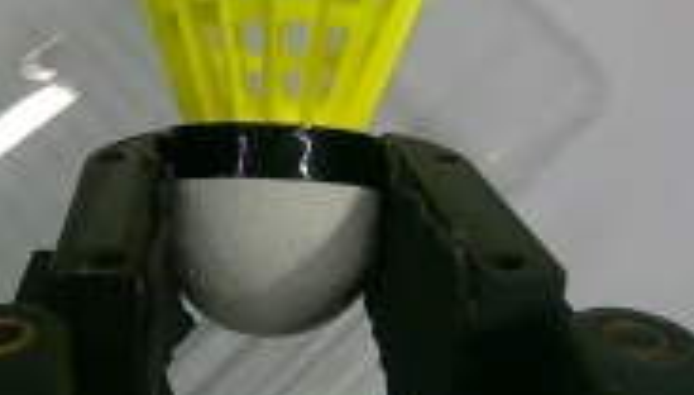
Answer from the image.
(1) What's the depth of point (502, 100) in this frame?
Solution: 27.8 centimeters
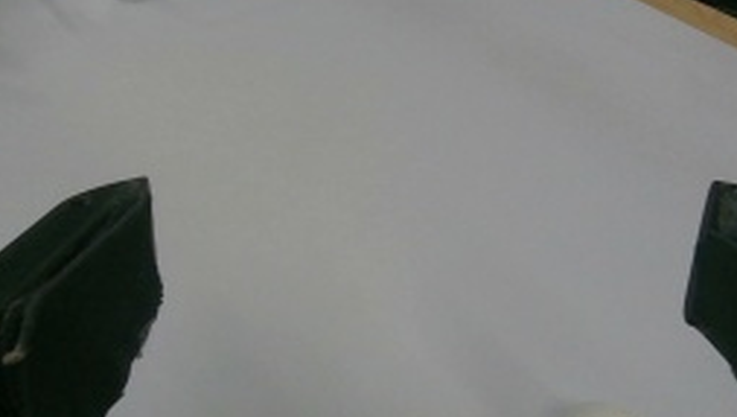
(2) What's the depth of point (359, 223) in this frame?
Solution: 26.8 centimeters
